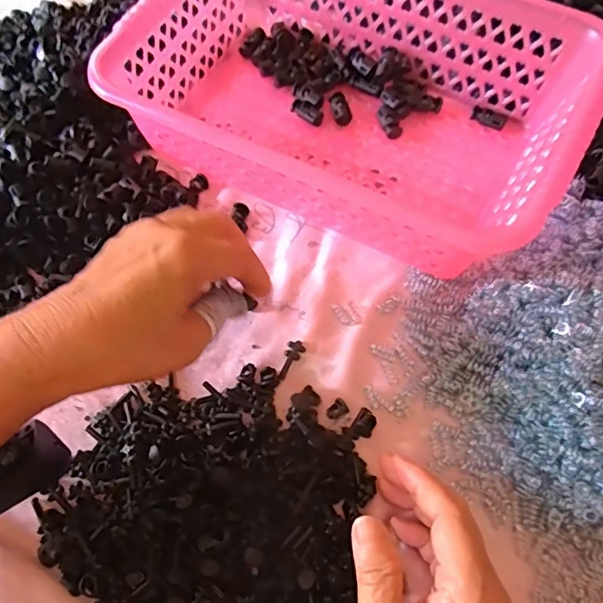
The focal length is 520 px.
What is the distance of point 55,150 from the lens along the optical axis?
1.258 ft

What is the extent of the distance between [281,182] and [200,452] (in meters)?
0.183

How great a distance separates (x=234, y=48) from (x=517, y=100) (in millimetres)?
235

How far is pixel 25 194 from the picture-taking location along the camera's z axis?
1.200 feet

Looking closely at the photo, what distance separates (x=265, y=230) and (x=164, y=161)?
0.102 meters

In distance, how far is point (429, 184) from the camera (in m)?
0.416

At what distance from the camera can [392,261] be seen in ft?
1.282

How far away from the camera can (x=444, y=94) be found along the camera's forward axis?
457 mm

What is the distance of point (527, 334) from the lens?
33.1 centimetres

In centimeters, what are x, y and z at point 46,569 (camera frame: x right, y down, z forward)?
(-14.9, 15.7, 27.0)

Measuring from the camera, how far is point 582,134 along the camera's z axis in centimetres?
34.0

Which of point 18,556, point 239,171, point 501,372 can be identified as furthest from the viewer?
point 239,171

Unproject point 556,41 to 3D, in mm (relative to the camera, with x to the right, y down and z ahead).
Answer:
(175, -175, 409)

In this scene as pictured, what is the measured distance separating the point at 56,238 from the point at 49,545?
212mm

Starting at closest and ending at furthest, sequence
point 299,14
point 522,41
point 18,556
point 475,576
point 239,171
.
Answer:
point 475,576 < point 18,556 < point 239,171 < point 522,41 < point 299,14

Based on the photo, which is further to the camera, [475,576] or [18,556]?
[18,556]

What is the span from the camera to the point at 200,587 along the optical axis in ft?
0.880

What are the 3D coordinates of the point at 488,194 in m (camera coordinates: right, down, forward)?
(0.135, -0.075, 0.410)

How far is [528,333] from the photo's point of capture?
0.331 m

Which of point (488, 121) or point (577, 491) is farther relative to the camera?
point (488, 121)

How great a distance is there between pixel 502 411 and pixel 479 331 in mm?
52

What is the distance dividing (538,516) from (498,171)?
0.835ft

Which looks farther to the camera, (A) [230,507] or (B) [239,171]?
(B) [239,171]
